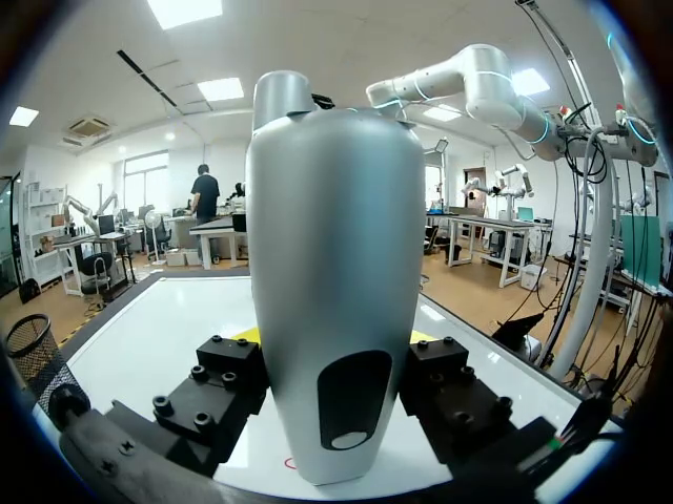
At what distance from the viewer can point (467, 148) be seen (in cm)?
476.1

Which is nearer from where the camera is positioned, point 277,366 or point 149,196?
point 277,366

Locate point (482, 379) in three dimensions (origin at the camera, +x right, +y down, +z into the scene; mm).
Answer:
(153, 140, 162)

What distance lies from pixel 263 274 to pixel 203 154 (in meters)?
5.509

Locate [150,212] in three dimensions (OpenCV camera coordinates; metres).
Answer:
(-3.381, -0.600, 3.004)

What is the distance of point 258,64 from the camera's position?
183.5cm

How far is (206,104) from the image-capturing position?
255.5 centimetres

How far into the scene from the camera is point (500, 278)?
238.9 cm

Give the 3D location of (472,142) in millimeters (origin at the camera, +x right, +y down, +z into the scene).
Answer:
(3318, -2501, 4218)

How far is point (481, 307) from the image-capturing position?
1729mm

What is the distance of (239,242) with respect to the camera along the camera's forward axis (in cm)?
356.8

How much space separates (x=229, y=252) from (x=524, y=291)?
4406 millimetres

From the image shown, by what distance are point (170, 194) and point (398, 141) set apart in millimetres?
5747

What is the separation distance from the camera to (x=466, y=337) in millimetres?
243

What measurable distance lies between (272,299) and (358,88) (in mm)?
3473

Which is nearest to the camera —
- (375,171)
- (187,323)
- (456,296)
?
(375,171)

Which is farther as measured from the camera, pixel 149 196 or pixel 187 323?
pixel 149 196

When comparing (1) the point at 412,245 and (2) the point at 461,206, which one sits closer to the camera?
(1) the point at 412,245

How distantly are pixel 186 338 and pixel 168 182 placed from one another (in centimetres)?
560.0

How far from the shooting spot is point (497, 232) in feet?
9.680

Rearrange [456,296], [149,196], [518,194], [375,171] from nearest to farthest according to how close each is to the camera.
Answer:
1. [375,171]
2. [456,296]
3. [518,194]
4. [149,196]

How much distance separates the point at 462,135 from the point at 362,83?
3045 mm

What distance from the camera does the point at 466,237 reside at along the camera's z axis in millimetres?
4838
